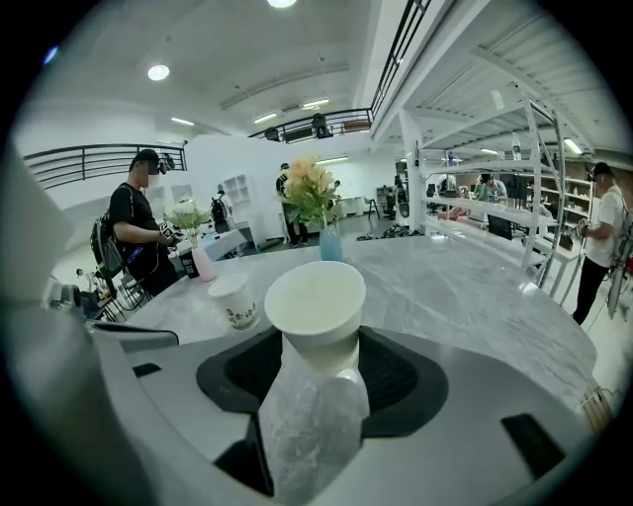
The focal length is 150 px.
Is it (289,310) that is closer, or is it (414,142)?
(289,310)

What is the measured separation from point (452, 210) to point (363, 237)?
195.1 cm

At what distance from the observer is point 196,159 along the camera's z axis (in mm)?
2868

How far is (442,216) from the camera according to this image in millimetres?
2416

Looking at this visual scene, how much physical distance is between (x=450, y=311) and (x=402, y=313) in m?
0.09

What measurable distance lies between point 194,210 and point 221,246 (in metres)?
1.04

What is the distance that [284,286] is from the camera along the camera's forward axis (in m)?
0.10

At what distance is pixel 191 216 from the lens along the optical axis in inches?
16.47

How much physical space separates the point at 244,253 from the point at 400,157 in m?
5.49

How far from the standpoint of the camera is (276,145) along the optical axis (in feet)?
9.67

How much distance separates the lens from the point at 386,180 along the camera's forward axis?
437.7cm

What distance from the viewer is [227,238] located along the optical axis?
4.668 ft

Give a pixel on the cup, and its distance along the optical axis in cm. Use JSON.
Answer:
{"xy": [234, 299], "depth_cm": 21.0}

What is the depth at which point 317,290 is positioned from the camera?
9.5cm

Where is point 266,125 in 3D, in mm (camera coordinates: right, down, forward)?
(-1917, -4663, 4126)

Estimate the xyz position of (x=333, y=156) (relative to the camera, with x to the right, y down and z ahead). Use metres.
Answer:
(0.422, -3.171, 4.235)

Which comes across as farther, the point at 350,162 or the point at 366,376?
the point at 350,162

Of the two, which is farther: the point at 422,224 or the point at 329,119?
the point at 329,119
